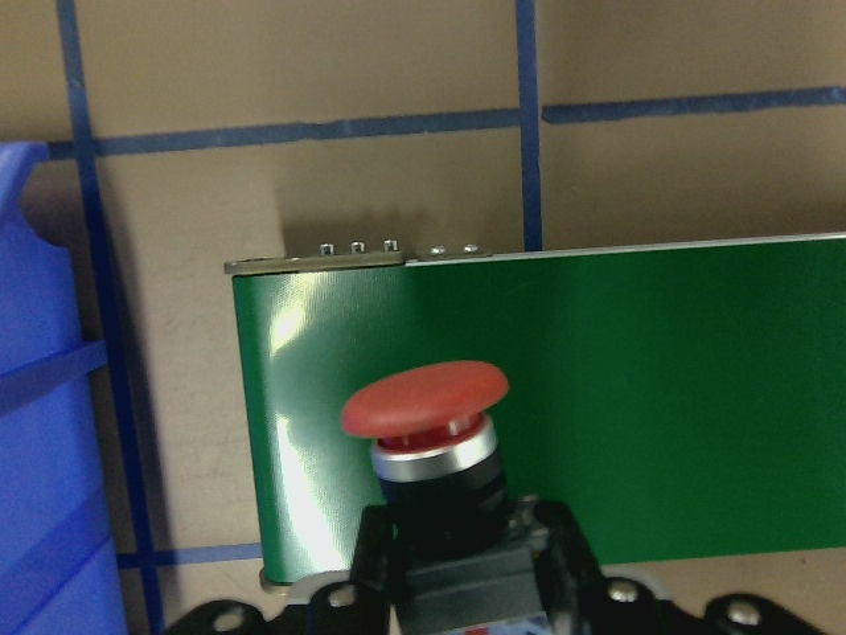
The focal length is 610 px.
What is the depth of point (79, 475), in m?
0.33
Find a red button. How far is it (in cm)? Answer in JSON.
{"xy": [421, 400], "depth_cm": 13.2}
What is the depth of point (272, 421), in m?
0.28
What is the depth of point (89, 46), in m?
0.32
